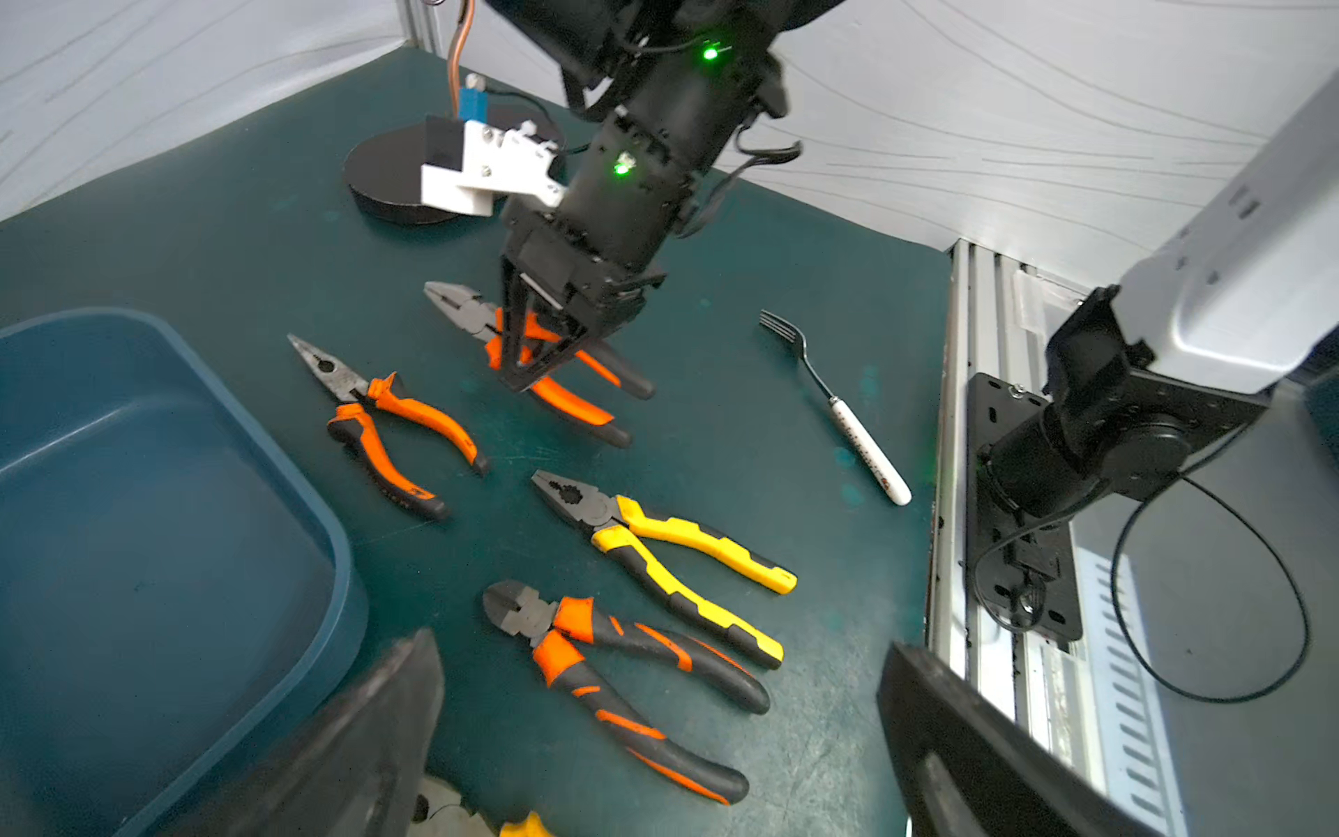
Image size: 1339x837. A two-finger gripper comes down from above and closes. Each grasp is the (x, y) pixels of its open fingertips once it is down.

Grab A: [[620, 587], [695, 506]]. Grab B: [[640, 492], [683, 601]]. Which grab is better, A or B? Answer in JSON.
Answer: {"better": "A", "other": "finger_hits_object"}

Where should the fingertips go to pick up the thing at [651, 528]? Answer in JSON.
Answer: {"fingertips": [[630, 608], [681, 502]]}

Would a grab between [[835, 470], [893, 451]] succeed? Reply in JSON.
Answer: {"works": true}

